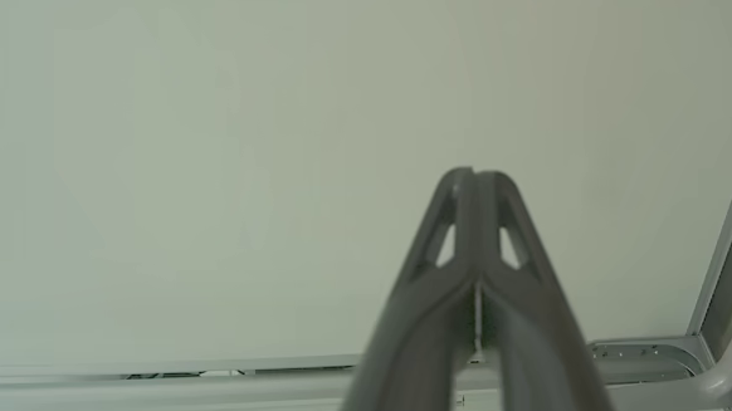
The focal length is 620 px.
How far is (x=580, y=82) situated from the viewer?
0.64 metres

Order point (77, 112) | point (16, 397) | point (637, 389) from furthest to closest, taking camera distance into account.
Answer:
point (16, 397) → point (637, 389) → point (77, 112)

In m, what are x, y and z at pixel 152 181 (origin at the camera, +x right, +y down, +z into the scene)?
(-0.236, -0.029, 0.733)

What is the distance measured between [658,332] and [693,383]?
0.403 feet

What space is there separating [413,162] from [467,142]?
0.221 feet

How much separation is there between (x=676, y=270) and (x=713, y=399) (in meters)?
0.17

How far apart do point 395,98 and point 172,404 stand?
49.8 centimetres

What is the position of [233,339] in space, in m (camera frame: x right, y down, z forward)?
(-0.174, 0.180, 0.892)

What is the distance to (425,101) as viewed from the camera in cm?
66.6

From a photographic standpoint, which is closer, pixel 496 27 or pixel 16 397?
pixel 496 27

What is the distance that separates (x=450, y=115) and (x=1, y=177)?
49.9cm

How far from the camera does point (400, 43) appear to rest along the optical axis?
0.63 meters

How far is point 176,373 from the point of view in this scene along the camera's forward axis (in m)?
0.93

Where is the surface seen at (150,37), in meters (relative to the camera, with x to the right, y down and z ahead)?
(-0.211, -0.168, 0.629)

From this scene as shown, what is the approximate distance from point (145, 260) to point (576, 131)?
1.783ft

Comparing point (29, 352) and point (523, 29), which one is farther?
point (29, 352)

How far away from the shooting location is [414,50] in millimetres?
631

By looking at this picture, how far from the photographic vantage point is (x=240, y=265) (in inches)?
31.89

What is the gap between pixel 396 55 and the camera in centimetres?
63.6

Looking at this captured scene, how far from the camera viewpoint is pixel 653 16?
23.25 inches

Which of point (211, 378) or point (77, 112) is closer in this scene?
point (77, 112)

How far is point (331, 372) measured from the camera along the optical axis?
0.91 meters

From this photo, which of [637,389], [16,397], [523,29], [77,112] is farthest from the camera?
[16,397]
